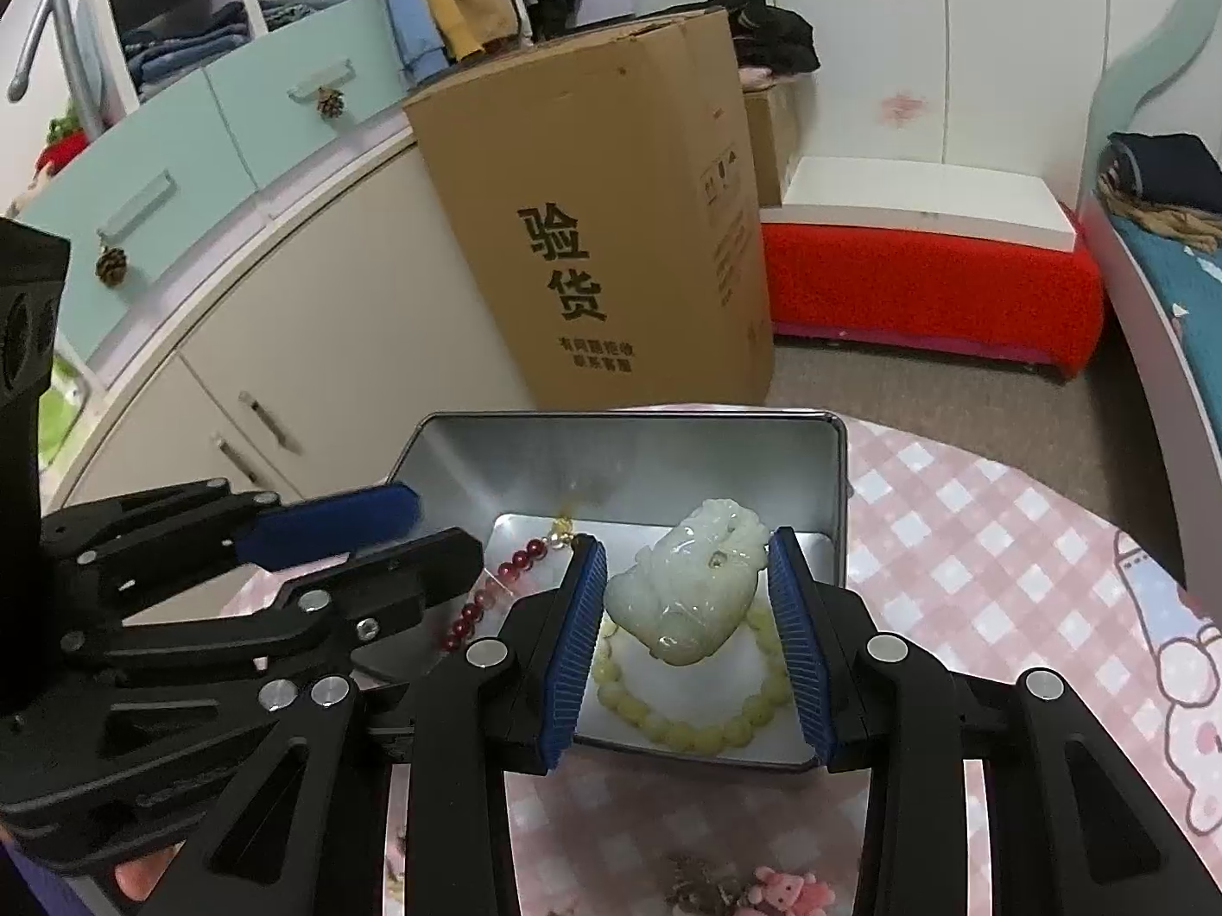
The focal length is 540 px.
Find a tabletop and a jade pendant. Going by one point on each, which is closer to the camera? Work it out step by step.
Tabletop: at (992, 566), depth ≈ 16.8 cm
Jade pendant: at (691, 584), depth ≈ 12.1 cm
Compare the depths: 12.1 < 16.8
Closer: jade pendant
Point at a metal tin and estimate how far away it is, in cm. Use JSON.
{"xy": [655, 454], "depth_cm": 17.1}
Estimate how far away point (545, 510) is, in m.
0.216
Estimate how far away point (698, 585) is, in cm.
12.0
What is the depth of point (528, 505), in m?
0.215
